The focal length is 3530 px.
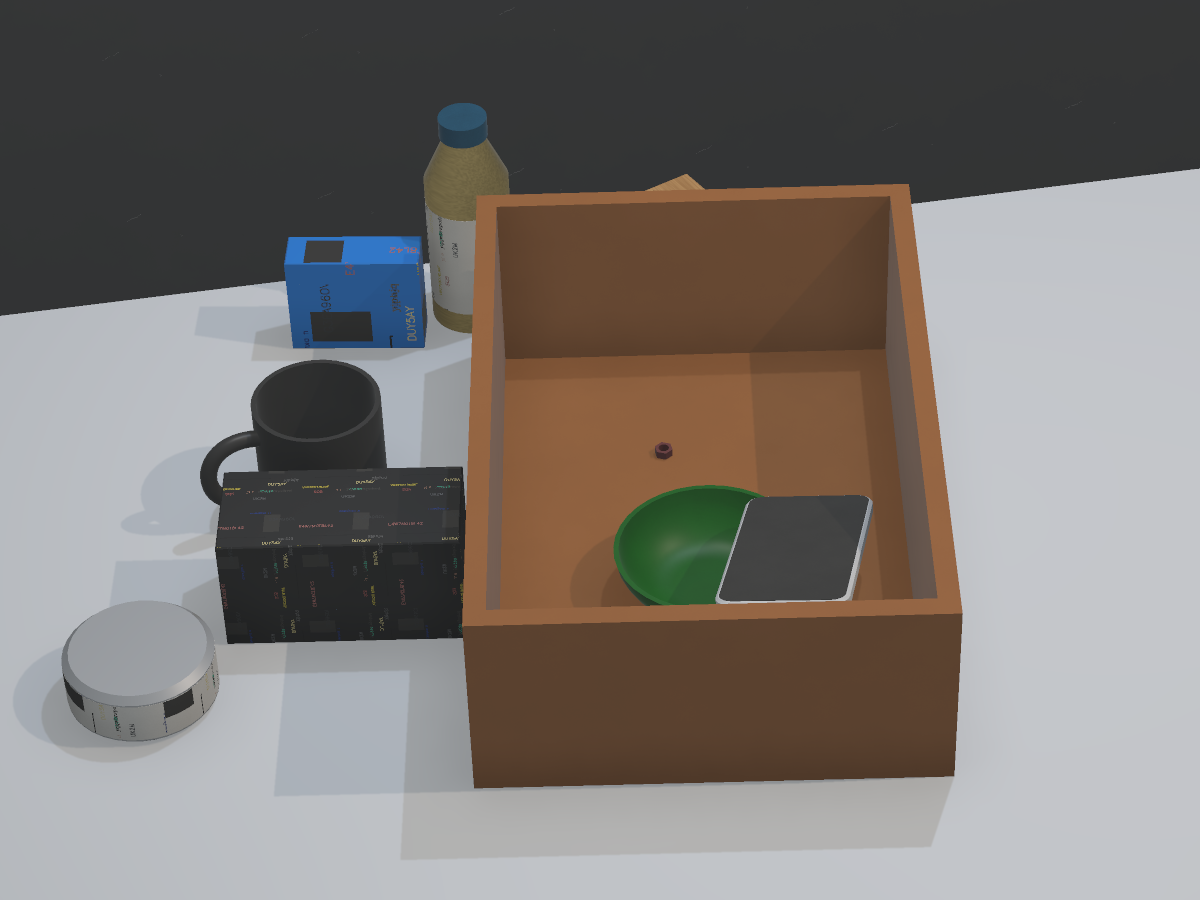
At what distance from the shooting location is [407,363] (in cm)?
219.6

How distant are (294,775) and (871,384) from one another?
46.4cm

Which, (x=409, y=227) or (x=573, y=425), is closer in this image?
(x=573, y=425)

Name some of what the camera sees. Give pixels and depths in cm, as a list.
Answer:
- bottle (455, 208): 215.6 cm

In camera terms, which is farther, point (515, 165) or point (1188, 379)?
point (515, 165)

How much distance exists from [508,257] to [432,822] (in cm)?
40.3

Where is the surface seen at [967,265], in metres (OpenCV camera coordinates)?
(0.235, -0.118, 2.257)

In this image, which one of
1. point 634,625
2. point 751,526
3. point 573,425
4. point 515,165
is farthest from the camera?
point 515,165

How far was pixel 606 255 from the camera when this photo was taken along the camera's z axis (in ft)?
7.023

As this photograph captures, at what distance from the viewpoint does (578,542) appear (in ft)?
6.756

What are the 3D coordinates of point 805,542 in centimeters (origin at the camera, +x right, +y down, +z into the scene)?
(11.4, 5.1, 195.7)

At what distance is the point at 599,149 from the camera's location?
2631mm

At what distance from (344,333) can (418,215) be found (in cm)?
45.3

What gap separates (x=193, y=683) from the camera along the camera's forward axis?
1.936 m

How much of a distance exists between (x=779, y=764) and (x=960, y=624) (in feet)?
0.449

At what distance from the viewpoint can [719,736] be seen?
74.35 inches

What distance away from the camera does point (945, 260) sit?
7.419ft

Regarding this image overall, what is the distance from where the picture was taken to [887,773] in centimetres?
190.8
